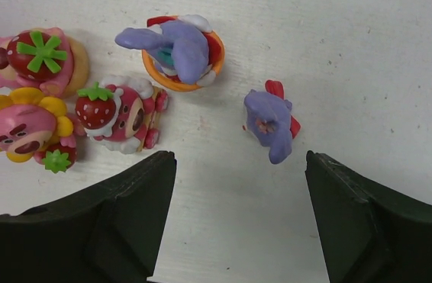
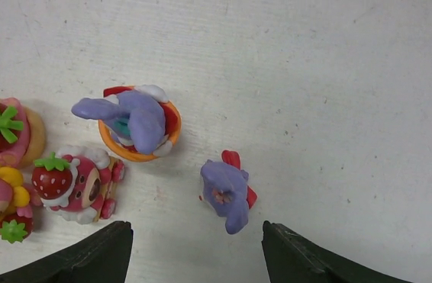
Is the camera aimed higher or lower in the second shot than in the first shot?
Higher
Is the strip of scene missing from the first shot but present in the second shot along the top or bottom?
Top
